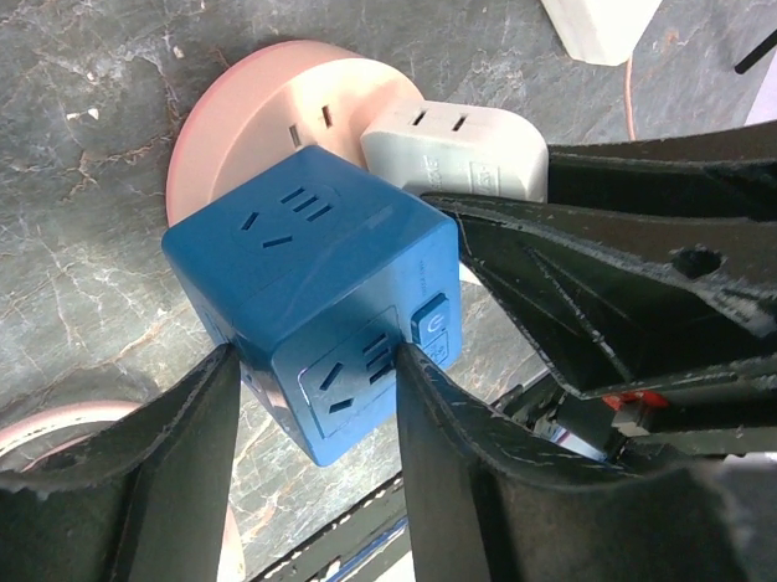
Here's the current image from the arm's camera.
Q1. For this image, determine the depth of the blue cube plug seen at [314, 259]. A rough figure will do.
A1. 5 in

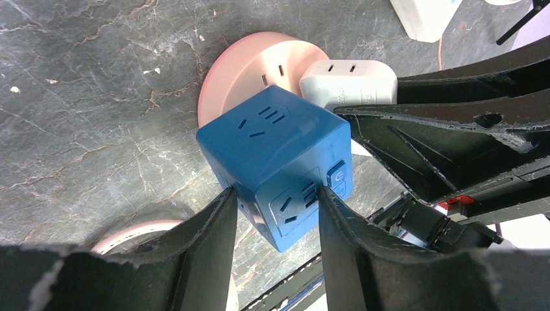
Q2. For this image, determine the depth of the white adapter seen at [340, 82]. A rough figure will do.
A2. 6 in

